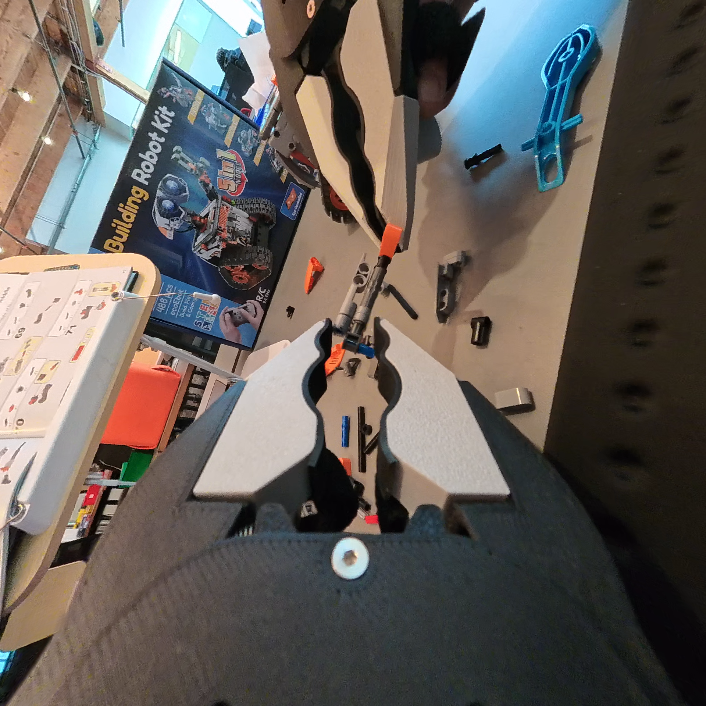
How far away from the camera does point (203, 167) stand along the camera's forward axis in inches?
16.08

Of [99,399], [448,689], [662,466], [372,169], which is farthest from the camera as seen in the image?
[99,399]

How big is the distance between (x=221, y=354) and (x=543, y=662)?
2.225 ft

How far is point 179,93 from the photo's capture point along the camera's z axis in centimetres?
38.6

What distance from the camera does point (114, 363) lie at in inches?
11.05

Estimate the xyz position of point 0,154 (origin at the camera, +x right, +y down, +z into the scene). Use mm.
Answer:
(-5069, -2858, 4260)

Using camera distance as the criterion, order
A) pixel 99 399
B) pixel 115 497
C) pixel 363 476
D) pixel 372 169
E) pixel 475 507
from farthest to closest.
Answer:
pixel 115 497
pixel 99 399
pixel 363 476
pixel 372 169
pixel 475 507

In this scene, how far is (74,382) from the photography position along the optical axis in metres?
0.25

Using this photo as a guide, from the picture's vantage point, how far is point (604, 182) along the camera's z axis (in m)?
0.12

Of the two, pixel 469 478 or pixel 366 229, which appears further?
pixel 366 229

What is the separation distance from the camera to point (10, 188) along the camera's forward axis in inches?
172.09

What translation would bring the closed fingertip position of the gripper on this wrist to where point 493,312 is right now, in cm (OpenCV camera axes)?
(7.9, -0.8, 1.5)

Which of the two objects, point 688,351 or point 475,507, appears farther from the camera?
point 688,351

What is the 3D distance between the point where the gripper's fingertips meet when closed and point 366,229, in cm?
5.6

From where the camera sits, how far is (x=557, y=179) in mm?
156

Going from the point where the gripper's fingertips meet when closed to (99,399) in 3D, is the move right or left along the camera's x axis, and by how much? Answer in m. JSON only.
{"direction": "left", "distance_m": 0.228}

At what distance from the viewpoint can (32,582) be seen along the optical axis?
0.21 metres

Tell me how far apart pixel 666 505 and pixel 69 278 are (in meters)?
0.48

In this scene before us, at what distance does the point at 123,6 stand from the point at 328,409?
7.96 meters

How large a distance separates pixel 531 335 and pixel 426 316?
0.234 ft

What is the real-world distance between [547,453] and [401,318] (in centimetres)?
13.4

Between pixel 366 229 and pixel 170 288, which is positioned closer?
pixel 366 229

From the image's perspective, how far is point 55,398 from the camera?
0.830 ft

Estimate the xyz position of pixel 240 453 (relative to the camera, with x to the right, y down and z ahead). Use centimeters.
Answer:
(-2.7, 2.4, 7.1)

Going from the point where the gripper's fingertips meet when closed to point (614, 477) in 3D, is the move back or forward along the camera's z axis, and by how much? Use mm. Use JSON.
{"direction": "back", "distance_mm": 58}

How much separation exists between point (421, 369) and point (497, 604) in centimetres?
6.3

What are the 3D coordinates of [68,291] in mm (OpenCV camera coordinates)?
(-305, -66, 317)
